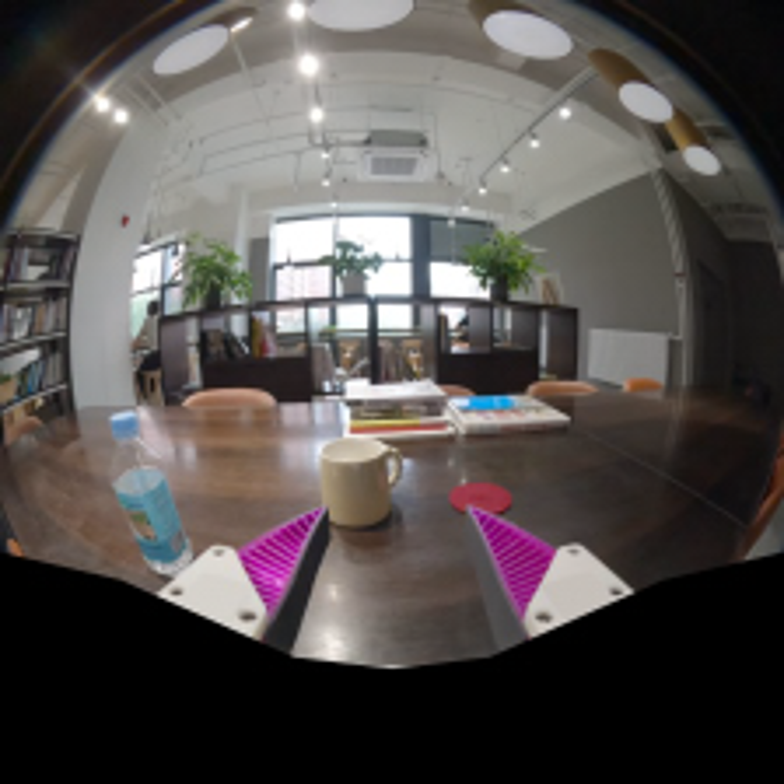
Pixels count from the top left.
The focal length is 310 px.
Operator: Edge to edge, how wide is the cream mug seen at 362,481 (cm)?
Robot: 8.8 centimeters
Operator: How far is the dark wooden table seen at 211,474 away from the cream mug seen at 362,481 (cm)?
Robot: 31.4 centimeters
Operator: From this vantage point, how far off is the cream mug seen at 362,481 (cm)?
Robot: 33.5 centimeters
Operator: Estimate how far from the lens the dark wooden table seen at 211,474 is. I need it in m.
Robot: 0.458 meters
